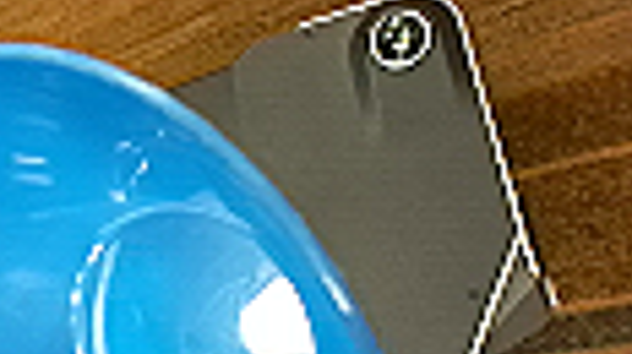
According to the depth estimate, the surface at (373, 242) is 0.430 m from the camera.
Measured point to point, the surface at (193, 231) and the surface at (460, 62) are 0.339 m apart.
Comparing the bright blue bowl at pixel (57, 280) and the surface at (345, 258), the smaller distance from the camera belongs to the bright blue bowl at pixel (57, 280).
